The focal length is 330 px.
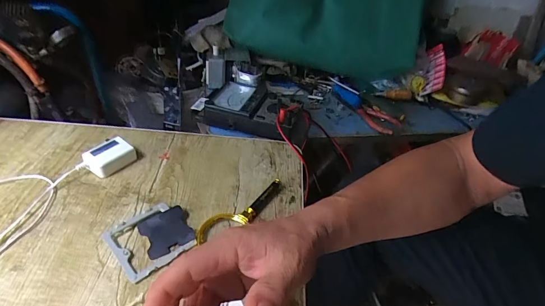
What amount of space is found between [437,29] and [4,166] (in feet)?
3.545

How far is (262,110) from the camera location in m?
0.619

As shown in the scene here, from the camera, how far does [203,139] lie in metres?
0.586

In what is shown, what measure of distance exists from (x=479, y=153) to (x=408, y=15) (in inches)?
28.18

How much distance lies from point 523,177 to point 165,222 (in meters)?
0.409

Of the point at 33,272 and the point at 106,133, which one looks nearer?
the point at 33,272

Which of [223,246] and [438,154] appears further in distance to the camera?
[438,154]

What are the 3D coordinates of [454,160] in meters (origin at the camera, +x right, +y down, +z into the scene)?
(0.214, 0.008, 0.394)

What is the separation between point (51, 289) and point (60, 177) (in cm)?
17.8

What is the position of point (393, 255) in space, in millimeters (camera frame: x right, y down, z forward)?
(172, 146, 474)

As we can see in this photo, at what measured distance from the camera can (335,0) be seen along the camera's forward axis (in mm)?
793

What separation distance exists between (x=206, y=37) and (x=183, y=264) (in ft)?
2.107

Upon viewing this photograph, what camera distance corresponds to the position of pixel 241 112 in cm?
59.3

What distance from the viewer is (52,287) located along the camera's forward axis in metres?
0.360

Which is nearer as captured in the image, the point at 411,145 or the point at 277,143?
the point at 277,143

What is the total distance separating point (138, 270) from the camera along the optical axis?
1.243ft

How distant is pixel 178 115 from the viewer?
929 millimetres

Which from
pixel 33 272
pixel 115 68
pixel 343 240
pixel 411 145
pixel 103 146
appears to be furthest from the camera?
pixel 115 68

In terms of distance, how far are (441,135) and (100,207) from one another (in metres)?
0.657

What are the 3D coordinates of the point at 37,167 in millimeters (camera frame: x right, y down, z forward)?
(-355, 22, 504)

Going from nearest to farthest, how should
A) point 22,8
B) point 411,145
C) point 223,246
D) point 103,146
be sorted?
point 223,246 < point 103,146 < point 22,8 < point 411,145

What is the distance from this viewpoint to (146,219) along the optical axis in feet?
1.422

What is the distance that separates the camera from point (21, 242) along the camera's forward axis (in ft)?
1.320
